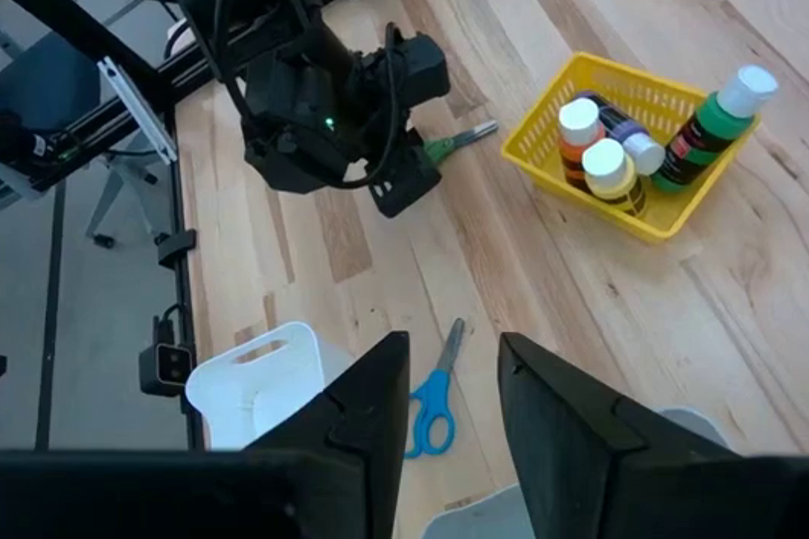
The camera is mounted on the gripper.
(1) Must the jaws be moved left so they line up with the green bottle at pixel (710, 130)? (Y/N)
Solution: N
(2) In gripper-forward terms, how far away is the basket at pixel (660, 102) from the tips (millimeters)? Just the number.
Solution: 314
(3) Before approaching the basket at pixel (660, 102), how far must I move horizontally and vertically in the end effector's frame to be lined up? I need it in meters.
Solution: right: 0.188 / up: 0.041
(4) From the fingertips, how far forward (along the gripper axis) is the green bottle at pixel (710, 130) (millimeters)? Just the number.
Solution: 251
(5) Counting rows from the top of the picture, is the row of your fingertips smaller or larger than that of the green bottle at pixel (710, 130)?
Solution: larger
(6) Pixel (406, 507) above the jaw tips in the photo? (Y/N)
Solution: N
